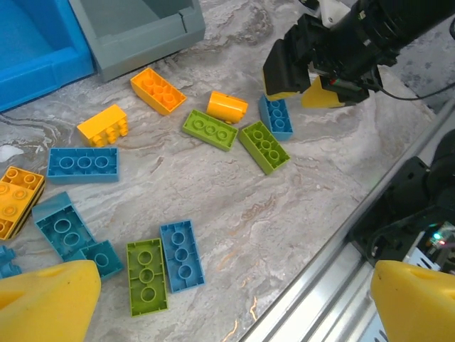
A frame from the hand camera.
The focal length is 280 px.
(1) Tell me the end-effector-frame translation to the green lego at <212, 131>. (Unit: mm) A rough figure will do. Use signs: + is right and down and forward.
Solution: (-28, 35, 271)
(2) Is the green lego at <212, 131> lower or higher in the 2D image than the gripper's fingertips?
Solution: higher
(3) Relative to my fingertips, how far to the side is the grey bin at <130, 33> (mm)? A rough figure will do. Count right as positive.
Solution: -118
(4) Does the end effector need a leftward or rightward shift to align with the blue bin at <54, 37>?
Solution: left
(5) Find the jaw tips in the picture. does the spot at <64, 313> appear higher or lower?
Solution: lower
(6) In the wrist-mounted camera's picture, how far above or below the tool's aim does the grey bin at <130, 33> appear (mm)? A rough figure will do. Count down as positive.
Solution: -77
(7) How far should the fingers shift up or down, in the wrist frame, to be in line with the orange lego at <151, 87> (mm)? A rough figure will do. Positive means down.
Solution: -18
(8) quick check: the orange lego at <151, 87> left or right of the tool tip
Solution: left
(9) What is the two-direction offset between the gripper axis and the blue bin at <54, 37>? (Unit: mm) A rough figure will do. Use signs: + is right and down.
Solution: (-207, -74)
